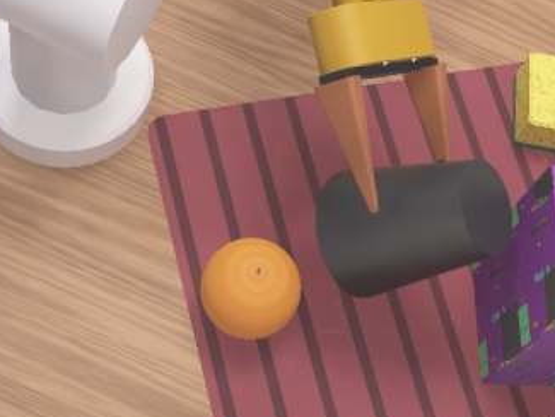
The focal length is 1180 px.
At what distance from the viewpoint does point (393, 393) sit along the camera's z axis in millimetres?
826

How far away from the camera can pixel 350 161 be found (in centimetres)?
73.2

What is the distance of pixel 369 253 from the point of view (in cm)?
75.3

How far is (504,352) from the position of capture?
2.614 ft

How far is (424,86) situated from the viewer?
804 mm
